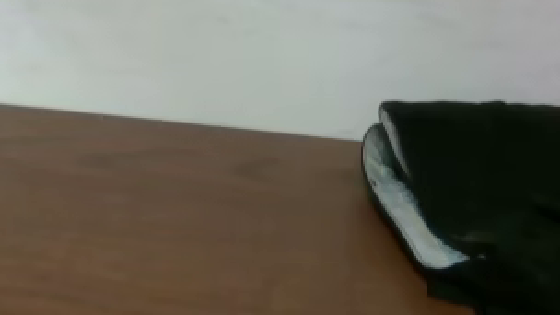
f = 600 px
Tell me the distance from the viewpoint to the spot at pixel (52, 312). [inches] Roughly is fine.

13 in

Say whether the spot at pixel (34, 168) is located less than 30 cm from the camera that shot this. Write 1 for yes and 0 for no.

0

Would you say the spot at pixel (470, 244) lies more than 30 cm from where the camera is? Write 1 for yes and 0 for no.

1

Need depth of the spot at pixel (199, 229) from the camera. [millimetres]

448 mm

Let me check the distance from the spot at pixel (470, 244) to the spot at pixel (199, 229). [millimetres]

184 mm

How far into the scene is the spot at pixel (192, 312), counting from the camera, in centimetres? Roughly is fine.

36 cm

